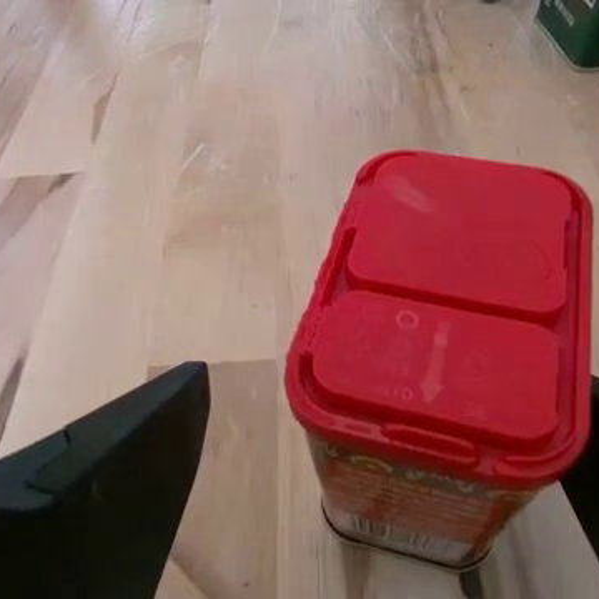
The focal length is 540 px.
- how far left-right is the red jar at (441, 360) relative to the hand
(Unit: centimetres) Tell me briefly.
- Just about 0.6 cm right.
- For the tool to point directly at the red jar at (441, 360), does it move up or down in the camera picture? Tell me briefly.
- Should be up.
